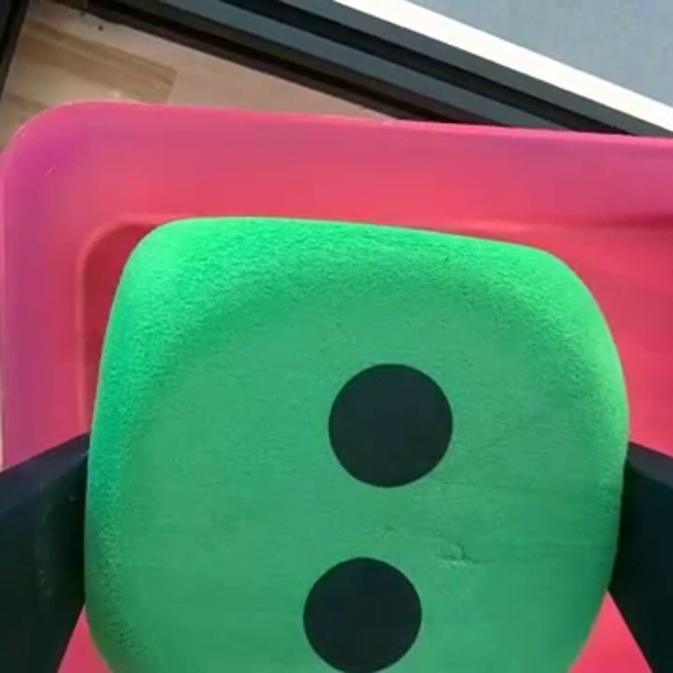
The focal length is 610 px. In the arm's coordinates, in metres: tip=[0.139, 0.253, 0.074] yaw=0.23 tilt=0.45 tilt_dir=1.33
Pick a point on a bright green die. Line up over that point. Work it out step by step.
Bright green die: pixel (354, 466)
Spot straight below the gripper: (345, 447)
Offset right in the picture ~ -0.007 m
Offset up in the picture ~ 0.001 m
Picture right, in the arm's axes = (cos(yaw), sin(yaw)) = (cos(0.23), sin(0.23)) = (0.974, 0.228)
Picture up, in the arm's axes = (-sin(yaw), cos(yaw)) = (-0.228, 0.974)
Move = offset right * picture right + offset up * picture up = -0.007 * (0.974, 0.228) + 0.001 * (-0.228, 0.974) = (-0.007, -0.001) m
Goal = tip + move = (0.139, 0.253) + (-0.007, -0.001) = (0.132, 0.252) m
Length of the move = sqrt((-0.007)**2 + (-0.001)**2) = 0.007 m
Lined up to begin with (within 0.02 m)? 0.007 < 0.02, so yes
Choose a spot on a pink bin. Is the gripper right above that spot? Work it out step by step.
Pink bin: pixel (436, 187)
Spot straight below the gripper: (345, 447)
Offset right in the picture ~ 0.048 m
Offset up in the picture ~ 0.069 m
Picture right, in the arm's axes = (cos(yaw), sin(yaw)) = (cos(0.23), sin(0.23)) = (0.974, 0.228)
Picture up, in the arm's axes = (-sin(yaw), cos(yaw)) = (-0.228, 0.974)
Move = offset right * picture right + offset up * picture up = 0.048 * (0.974, 0.228) + 0.069 * (-0.228, 0.974) = (0.031, 0.078) m
Goal = tip + move = (0.139, 0.253) + (0.031, 0.078) = (0.170, 0.331) m
Length of the move = sqrt(0.031**2 + 0.078**2) = 0.084 m
Lined up (within 0.02 m)? 0.084 >= 0.02, so no
